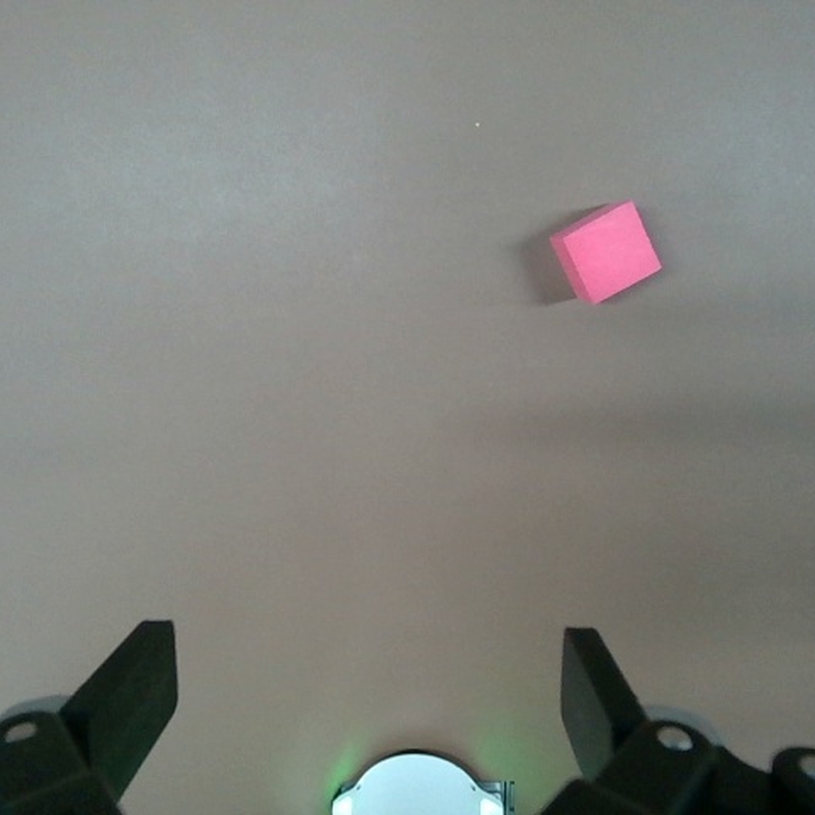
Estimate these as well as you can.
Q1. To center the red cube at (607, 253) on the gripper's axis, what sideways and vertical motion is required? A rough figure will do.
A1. right 0.16 m / up 0.16 m

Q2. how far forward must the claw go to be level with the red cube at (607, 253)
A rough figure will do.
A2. 0.36 m

